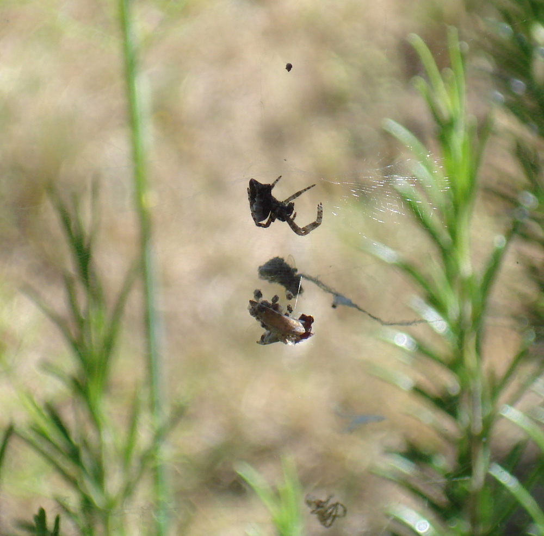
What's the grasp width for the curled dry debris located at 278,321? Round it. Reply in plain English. 1 centimetre
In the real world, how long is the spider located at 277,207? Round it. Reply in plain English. It's about 2 centimetres long.
